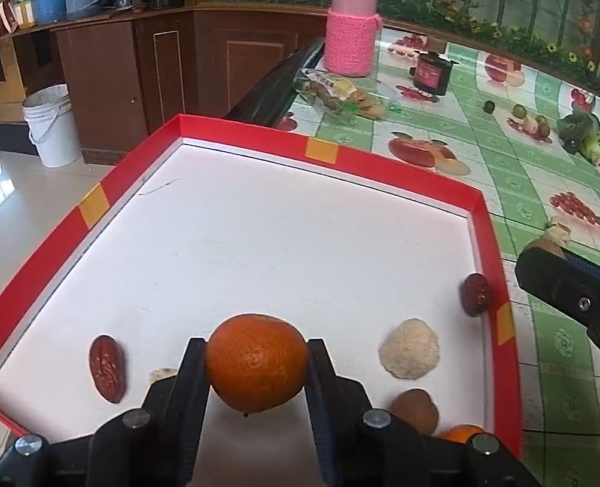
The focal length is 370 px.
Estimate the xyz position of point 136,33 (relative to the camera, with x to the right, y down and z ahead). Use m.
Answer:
(-0.598, -0.814, 1.144)

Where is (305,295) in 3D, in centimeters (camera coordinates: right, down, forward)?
(0.4, 2.9, 20.7)

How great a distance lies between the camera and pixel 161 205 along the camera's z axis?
0.241 metres

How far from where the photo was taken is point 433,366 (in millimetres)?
167

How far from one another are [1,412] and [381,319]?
0.686 ft

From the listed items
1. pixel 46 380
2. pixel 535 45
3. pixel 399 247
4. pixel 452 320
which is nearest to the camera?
pixel 46 380

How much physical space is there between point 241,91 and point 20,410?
4.866ft

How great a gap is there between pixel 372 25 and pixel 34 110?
1.656 meters

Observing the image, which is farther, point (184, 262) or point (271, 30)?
point (271, 30)

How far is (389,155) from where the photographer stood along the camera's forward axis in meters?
0.357

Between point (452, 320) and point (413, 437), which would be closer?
point (413, 437)

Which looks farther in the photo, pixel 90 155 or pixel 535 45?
pixel 90 155

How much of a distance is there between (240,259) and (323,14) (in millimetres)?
1259

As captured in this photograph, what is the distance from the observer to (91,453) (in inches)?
2.30

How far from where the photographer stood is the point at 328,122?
0.395m

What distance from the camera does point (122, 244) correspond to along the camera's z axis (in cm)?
21.2

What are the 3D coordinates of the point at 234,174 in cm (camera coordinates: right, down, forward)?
(-5.0, -5.3, 27.8)

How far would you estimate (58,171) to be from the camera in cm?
154.7

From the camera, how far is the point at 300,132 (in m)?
0.371

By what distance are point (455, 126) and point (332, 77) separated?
0.579 ft

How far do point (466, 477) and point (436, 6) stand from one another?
1.523m

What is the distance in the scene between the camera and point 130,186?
240mm

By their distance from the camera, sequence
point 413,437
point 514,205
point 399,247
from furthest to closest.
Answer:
point 514,205 > point 399,247 > point 413,437
